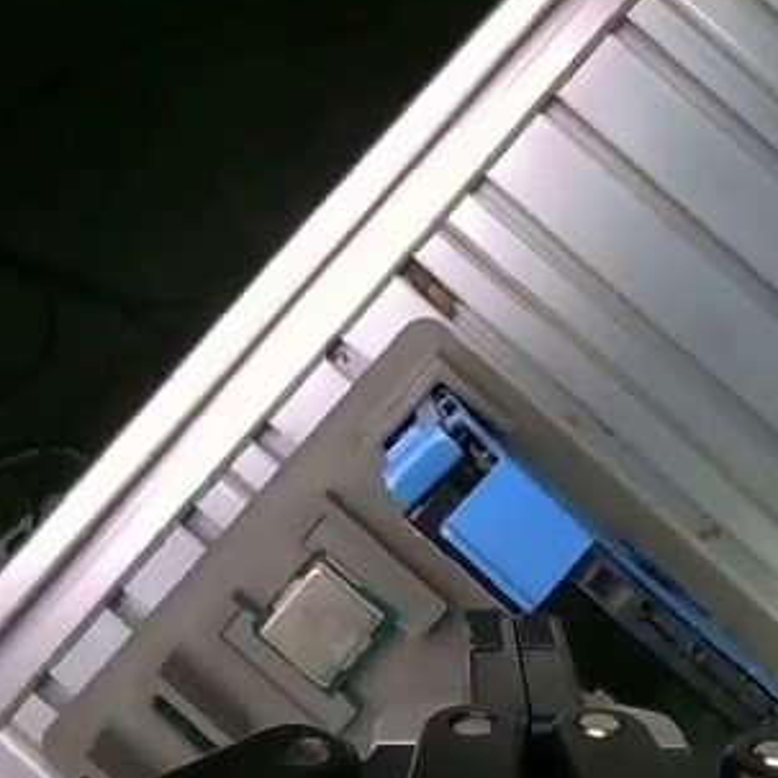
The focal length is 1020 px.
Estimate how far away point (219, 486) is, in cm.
36.7
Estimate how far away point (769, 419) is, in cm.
37.6
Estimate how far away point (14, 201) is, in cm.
119.8
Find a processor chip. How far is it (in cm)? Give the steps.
Position in the image: (322, 622)
Opposite edges: (282, 590), (360, 657)
Size in the image = √((360 - 282)² + (657 - 590)²) = 103 px
Real size ≈ 3.5 cm
Distance from the camera = focal length × real size / size in the image = 1020 × 3.5 / 103 = 34.7 cm
